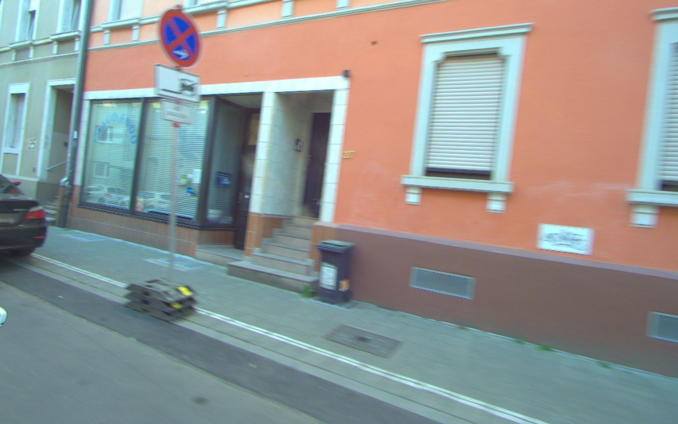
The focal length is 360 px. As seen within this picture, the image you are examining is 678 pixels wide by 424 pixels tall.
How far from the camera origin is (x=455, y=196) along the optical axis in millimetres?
5296

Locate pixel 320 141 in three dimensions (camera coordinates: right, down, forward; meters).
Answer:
(-0.39, -1.44, 7.75)

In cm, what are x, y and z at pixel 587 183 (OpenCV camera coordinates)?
(317, -36, 456)

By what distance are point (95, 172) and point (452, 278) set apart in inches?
369

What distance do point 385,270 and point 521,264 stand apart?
1.92 m

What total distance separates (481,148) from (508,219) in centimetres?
107

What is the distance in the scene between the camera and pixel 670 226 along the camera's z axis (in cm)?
416

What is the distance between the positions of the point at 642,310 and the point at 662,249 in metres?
0.74

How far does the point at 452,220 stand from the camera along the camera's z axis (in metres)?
5.30

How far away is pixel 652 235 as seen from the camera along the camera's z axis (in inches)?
167

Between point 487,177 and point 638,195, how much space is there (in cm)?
174

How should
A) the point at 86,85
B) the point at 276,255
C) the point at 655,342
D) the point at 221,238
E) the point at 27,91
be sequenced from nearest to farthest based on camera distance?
the point at 655,342, the point at 276,255, the point at 221,238, the point at 86,85, the point at 27,91

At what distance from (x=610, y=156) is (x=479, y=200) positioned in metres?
1.61

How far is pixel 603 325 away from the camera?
4286 mm

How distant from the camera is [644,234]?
4261 mm

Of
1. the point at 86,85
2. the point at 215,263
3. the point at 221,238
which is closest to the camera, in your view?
the point at 215,263

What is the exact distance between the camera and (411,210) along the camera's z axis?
18.3ft

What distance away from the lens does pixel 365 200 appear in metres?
5.94

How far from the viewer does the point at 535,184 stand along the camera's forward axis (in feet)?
15.8

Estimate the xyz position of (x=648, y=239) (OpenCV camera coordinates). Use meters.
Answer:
(3.71, 0.32, 4.25)

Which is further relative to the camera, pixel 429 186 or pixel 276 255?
pixel 276 255

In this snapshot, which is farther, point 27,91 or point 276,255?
point 27,91

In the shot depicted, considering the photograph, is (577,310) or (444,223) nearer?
(577,310)
